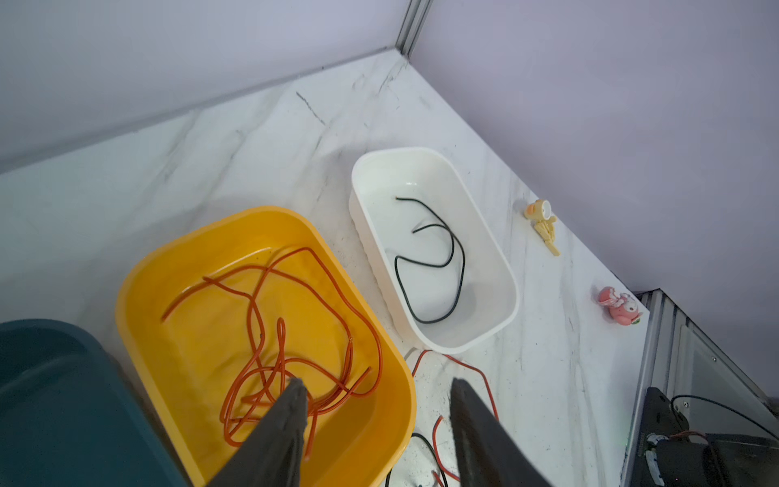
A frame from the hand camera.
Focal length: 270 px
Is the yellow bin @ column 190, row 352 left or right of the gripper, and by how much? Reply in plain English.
The lateral move that lines the hand up with the yellow bin @ column 190, row 352 is 17.4cm to the left.
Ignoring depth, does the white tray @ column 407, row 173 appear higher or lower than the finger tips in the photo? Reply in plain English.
In the photo, the white tray @ column 407, row 173 appears higher than the finger tips.
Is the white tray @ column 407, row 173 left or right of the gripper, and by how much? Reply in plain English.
The lateral move that lines the hand up with the white tray is 4.2cm to the right.
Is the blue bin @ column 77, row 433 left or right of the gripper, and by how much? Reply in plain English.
The lateral move that lines the hand up with the blue bin @ column 77, row 433 is 23.2cm to the left.
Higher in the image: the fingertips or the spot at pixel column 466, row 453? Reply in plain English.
The fingertips are higher in the image.
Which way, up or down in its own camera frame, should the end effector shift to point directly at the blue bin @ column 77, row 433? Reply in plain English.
To line up on the blue bin @ column 77, row 433, the camera view shows the gripper should go down.
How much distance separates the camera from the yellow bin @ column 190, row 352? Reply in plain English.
The camera sees the yellow bin @ column 190, row 352 at a depth of 25.2cm.
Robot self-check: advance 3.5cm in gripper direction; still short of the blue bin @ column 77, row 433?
yes
